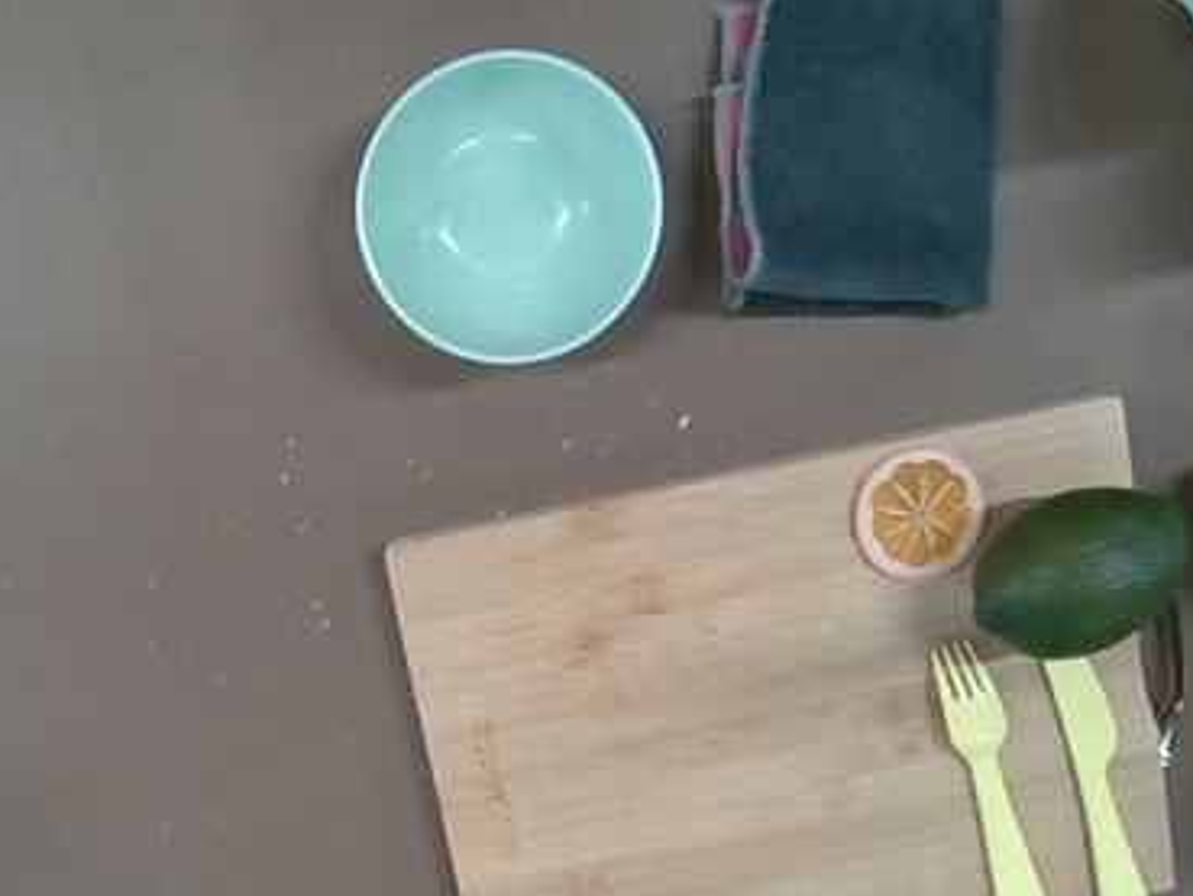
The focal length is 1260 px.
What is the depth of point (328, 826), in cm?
58.8
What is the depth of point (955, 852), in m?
0.574
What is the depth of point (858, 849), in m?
0.574
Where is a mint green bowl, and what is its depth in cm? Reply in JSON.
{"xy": [512, 195], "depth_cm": 52.4}
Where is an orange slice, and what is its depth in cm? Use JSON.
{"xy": [919, 502], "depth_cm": 54.1}
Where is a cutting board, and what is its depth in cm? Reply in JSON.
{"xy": [677, 703], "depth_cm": 56.2}
